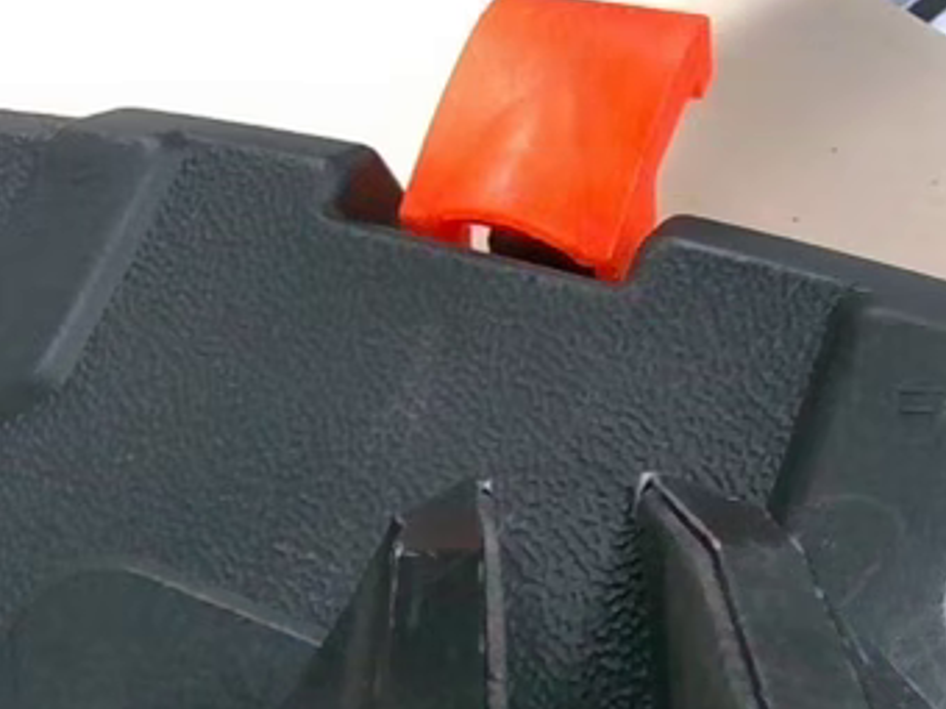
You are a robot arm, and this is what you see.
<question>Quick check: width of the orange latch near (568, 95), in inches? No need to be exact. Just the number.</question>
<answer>1</answer>
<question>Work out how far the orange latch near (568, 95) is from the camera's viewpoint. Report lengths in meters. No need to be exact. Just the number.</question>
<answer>0.13</answer>
